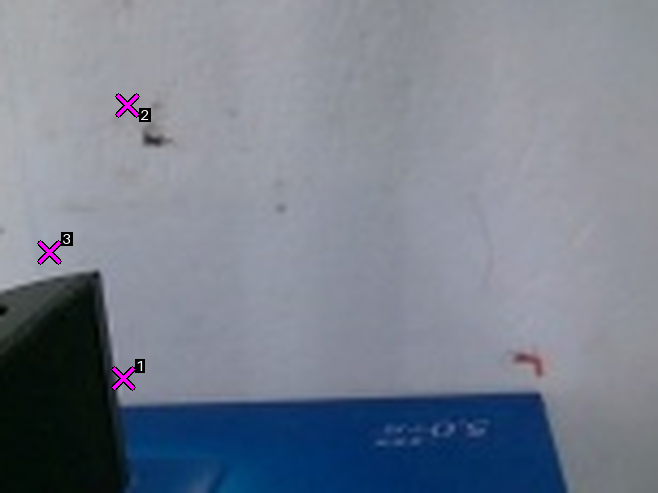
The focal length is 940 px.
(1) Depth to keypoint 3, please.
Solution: 12.1 in
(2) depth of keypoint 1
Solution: 12.4 in
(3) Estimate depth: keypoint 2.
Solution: 11.6 in
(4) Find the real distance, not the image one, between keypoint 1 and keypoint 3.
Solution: 1.8 in
